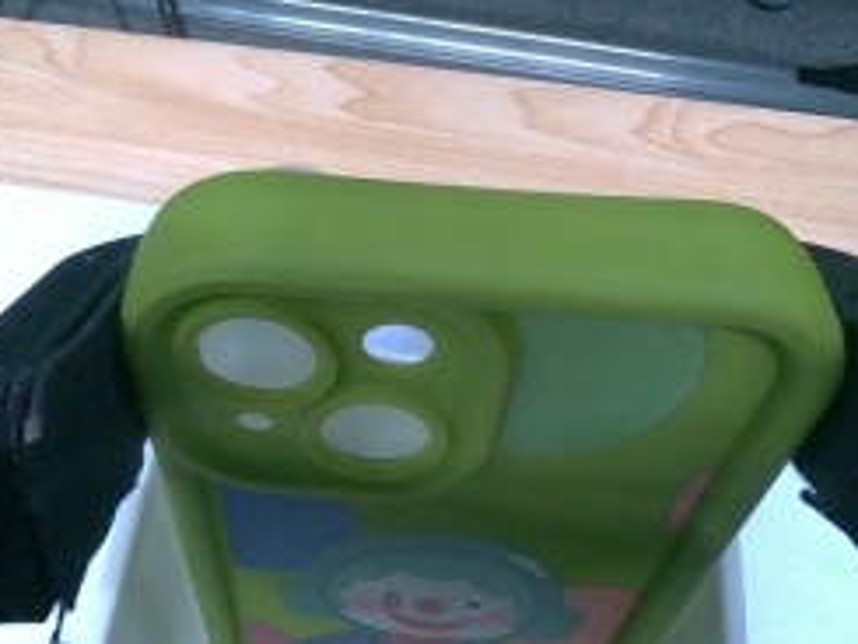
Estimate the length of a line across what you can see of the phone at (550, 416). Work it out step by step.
Physical span ≈ 7.0 cm
Endpoints: (148, 416), (817, 416)
Span in the image = 817 - 148 = 669 px
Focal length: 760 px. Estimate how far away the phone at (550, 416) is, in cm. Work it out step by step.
Distance = focal length * physical span / span in the image = 760 * 7.0 / 669 = 8.0 cm
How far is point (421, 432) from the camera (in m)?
0.081
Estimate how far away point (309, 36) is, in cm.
120.2
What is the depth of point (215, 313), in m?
0.073
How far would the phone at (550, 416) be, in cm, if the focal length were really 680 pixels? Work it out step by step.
Distance = focal length * physical span / span in the image = 680 * 7.0 / 669 = 7.1 cm
